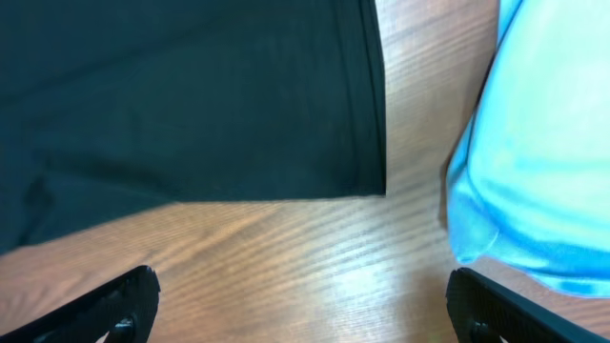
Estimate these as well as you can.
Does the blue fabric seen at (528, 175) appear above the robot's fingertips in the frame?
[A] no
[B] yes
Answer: [B] yes
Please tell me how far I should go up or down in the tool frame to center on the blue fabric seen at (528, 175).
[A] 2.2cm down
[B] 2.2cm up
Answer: [A] 2.2cm down
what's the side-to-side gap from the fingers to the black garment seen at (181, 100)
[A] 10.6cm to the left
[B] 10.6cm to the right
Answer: [A] 10.6cm to the left
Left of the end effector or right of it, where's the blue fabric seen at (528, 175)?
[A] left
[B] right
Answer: [B] right
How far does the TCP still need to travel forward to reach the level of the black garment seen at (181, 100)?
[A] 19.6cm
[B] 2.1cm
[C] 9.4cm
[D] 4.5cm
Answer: [A] 19.6cm
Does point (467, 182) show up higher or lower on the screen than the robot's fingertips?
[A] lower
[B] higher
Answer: [B] higher
